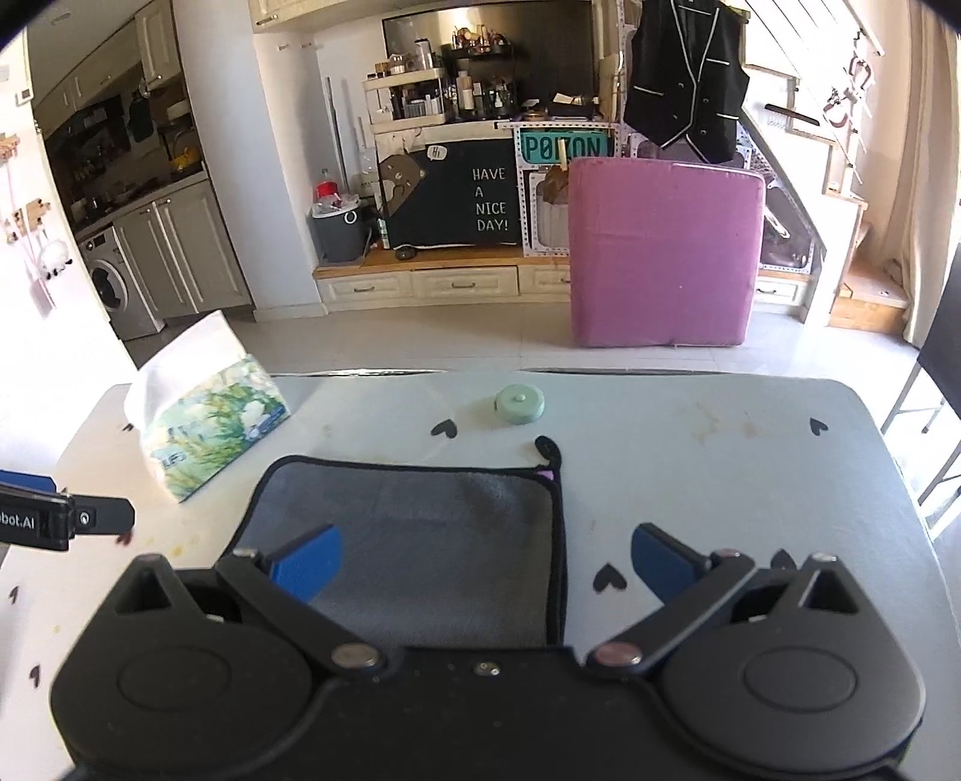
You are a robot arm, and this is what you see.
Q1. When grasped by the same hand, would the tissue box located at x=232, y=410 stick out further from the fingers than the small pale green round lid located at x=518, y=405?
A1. yes

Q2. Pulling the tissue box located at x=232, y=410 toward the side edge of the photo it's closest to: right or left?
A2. left

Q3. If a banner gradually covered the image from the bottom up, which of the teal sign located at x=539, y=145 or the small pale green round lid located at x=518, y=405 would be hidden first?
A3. the small pale green round lid

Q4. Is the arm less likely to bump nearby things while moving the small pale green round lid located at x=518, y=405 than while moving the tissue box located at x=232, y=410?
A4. yes

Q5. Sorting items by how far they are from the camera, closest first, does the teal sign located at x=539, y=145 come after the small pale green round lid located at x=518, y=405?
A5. yes

